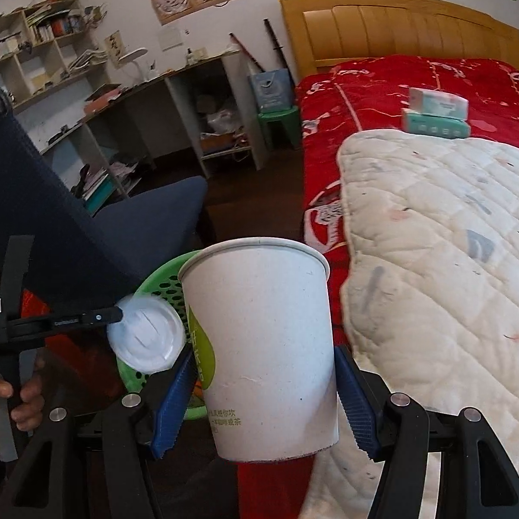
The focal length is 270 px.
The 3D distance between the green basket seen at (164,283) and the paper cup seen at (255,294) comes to 0.394 metres.
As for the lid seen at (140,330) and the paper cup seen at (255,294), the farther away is the lid.
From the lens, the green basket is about 0.447 metres away.
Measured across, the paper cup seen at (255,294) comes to 0.053 metres.
